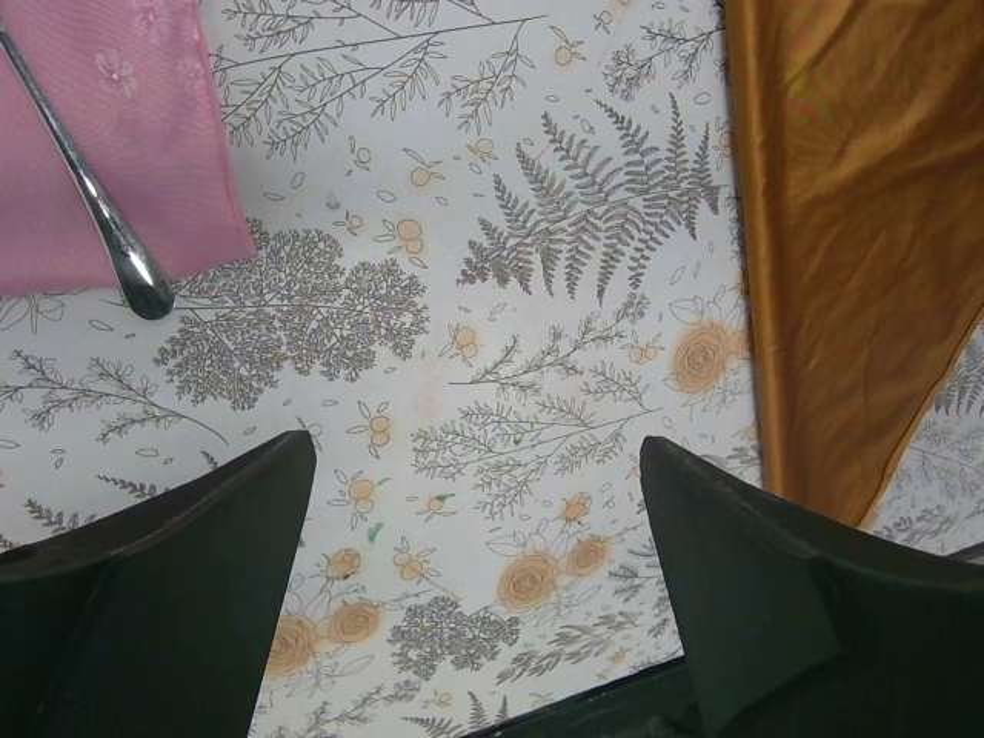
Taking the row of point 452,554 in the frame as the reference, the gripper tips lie above it.
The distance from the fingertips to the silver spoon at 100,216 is 18 centimetres.
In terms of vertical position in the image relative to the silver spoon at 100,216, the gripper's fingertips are further down.
